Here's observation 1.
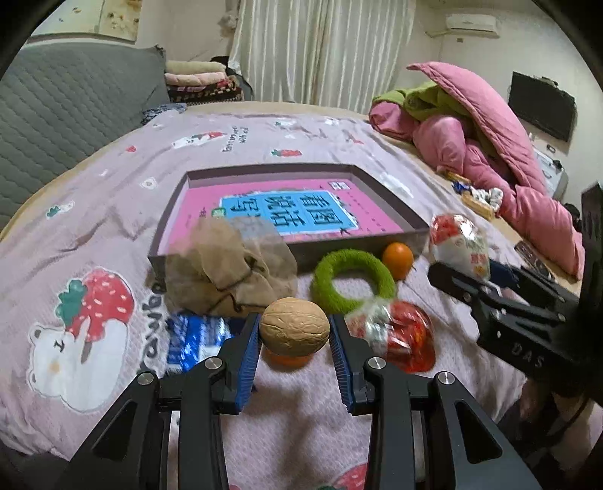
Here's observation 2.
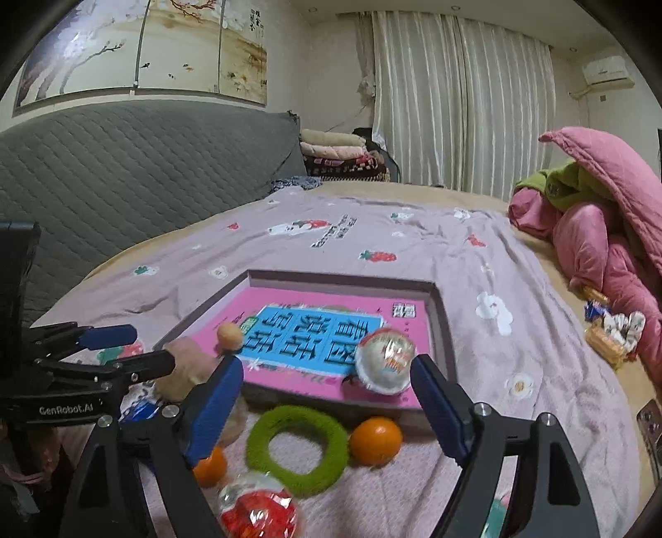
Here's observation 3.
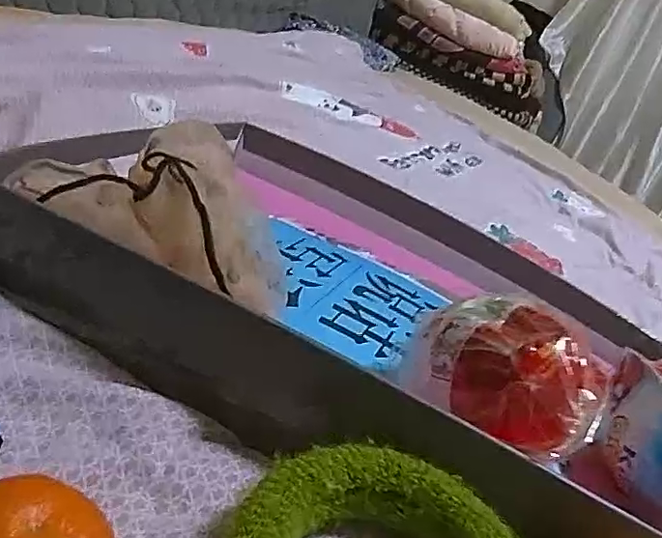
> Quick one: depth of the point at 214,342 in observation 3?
The point at 214,342 in observation 3 sits about 152 millimetres away.
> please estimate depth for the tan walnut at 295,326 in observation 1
I'd say 99 millimetres.
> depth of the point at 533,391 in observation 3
The camera is 144 millimetres from the point at 533,391 in observation 3.
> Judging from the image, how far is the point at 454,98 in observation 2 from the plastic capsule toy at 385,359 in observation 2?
Somewhere around 2904 millimetres.
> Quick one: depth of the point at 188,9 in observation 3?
Looks like 1066 millimetres.
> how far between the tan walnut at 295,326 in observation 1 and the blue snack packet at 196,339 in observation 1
The distance is about 83 millimetres.
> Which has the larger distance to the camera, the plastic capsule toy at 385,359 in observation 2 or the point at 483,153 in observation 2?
That would be the point at 483,153 in observation 2.
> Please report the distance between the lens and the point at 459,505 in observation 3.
Estimated at 129 millimetres.
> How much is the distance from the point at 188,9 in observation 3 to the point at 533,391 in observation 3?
Around 1124 millimetres.
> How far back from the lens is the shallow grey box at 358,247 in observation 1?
Depth: 223 millimetres.
